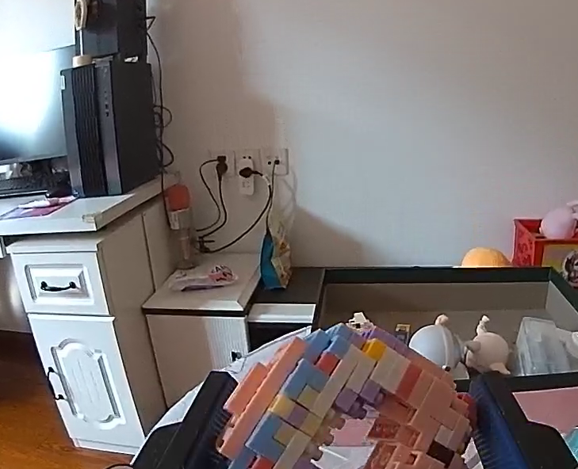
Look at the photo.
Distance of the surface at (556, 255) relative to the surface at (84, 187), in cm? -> about 135.6 cm
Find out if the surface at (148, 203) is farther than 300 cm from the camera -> nope
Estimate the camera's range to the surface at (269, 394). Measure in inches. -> about 3.5 in
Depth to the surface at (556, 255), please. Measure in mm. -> about 1262 mm
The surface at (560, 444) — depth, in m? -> about 0.077 m
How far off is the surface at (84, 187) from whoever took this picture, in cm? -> about 127.6 cm
